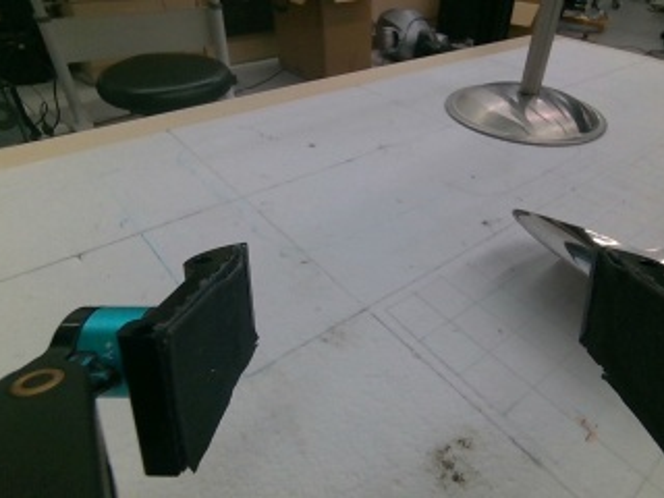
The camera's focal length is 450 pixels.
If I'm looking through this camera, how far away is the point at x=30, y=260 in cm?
Around 25.0 centimeters.
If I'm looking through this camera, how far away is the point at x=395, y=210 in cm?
Around 28.5 centimeters.
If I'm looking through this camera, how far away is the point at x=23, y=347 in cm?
Around 20.4 centimeters.
